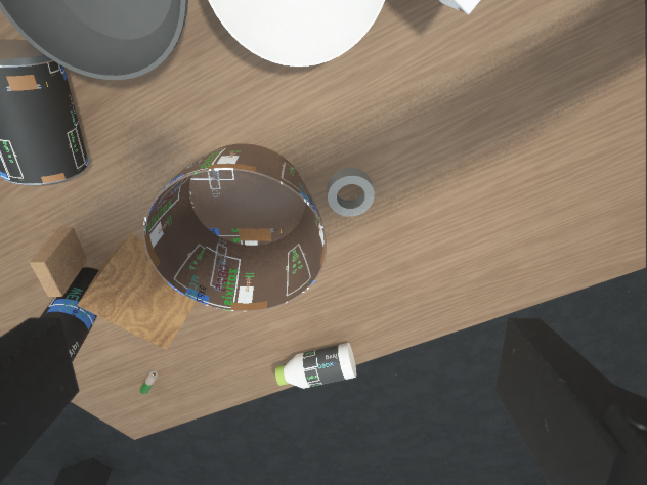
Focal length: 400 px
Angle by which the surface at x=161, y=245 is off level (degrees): 81 degrees
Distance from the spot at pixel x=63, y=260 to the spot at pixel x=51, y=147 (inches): 6.3 inches
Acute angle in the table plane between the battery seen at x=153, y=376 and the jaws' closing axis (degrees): 58 degrees
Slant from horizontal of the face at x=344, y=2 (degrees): 44 degrees
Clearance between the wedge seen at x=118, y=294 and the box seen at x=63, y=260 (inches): 0.8 inches
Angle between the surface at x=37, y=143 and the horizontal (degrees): 32 degrees
